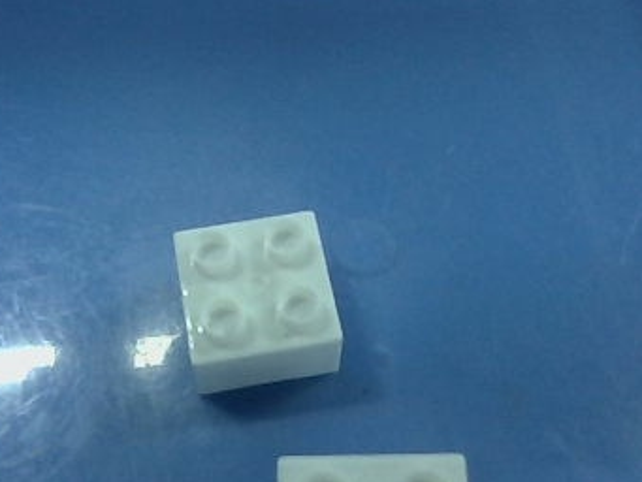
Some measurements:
Depth of the spot at (531, 213) from the viewer (m)? A rough figure will do. Digits only.
0.22
Depth of the spot at (249, 87) from the viewer (m)? A rough figure will do. Digits only.
0.24
So how far away from us is the spot at (140, 324) in this picture (m)? A rough figure will do. Digits only.
0.20
depth from camera for the spot at (12, 322)
Measure in m. A rough figure will do. Digits only.
0.20
